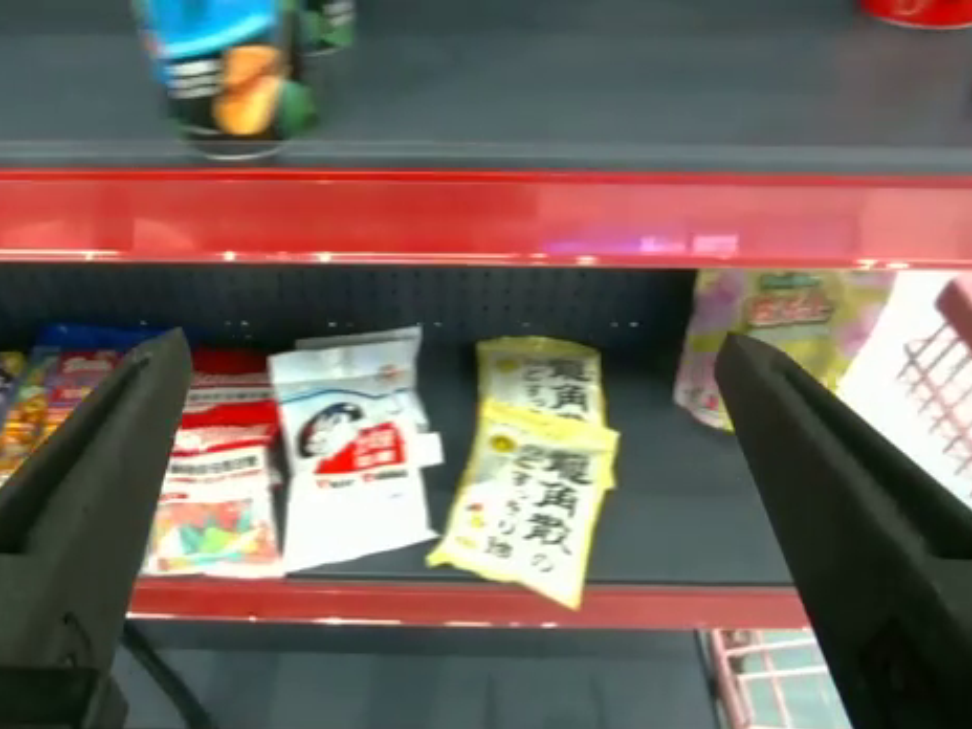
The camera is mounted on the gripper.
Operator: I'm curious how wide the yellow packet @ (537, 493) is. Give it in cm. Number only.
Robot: 12.1
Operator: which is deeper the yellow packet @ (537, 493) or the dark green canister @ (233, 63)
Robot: yellow packet
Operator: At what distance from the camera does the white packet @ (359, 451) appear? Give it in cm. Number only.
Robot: 64.8
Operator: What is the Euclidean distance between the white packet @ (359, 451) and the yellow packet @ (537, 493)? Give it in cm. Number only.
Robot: 16.9
